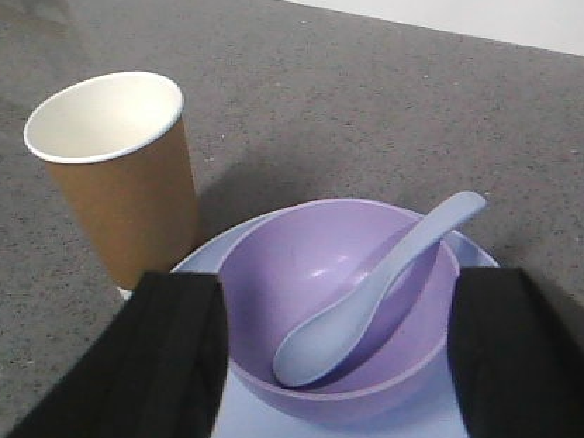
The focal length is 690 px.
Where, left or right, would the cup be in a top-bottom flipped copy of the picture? left
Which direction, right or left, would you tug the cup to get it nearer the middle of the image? right
